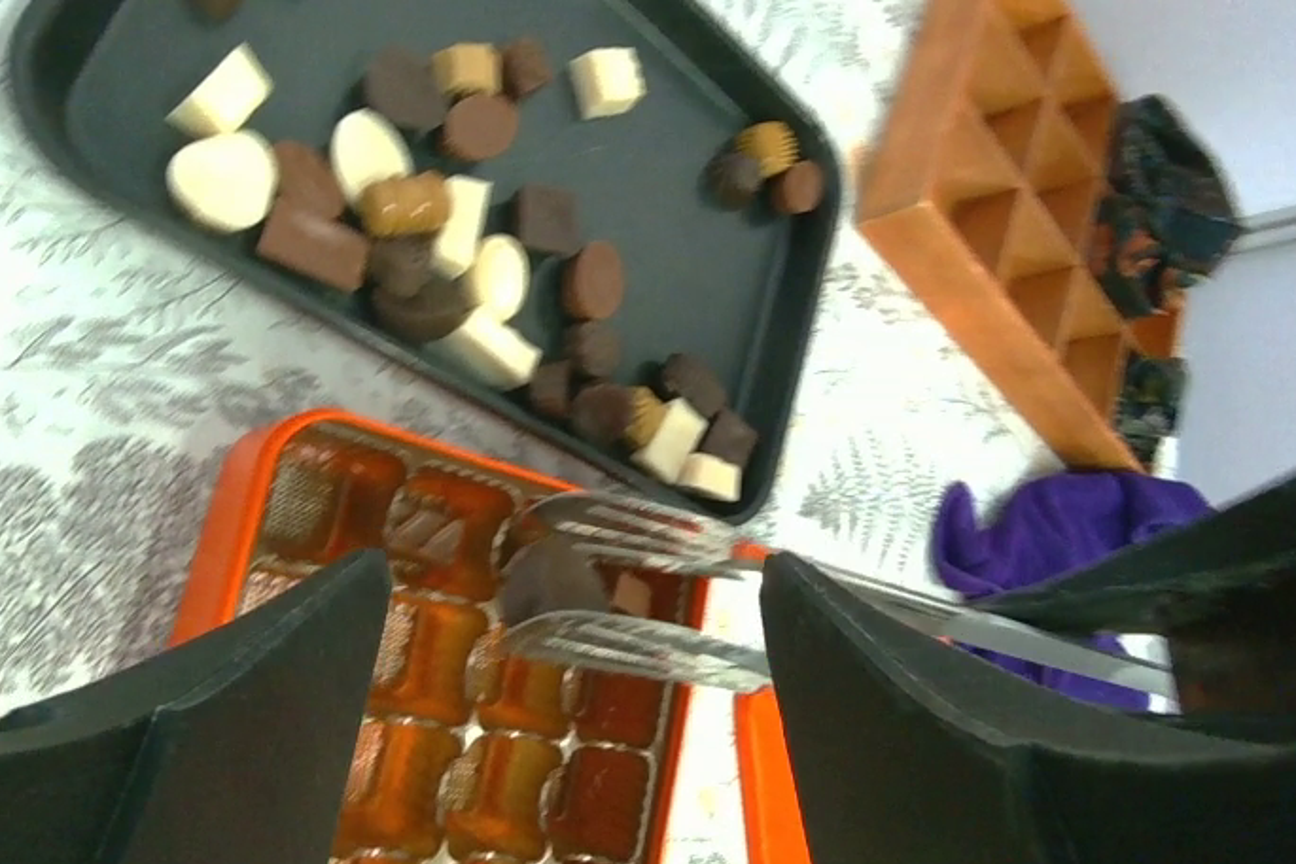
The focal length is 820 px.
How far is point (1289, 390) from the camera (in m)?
0.773
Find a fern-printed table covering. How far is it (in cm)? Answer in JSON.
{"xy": [55, 360], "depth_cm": 25.4}
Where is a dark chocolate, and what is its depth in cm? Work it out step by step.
Pixel: (545, 207)
Endpoints: (547, 186), (547, 252)
Apparent size = 252 - 186 = 66 px
True size ~ 2.9 cm
Depth = focal length * true size / apparent size = 820 * 2.9 / 66 = 36.0 cm
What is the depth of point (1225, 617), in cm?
22.8
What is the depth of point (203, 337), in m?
0.280
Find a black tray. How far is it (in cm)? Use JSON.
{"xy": [112, 57], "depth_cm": 26.7}
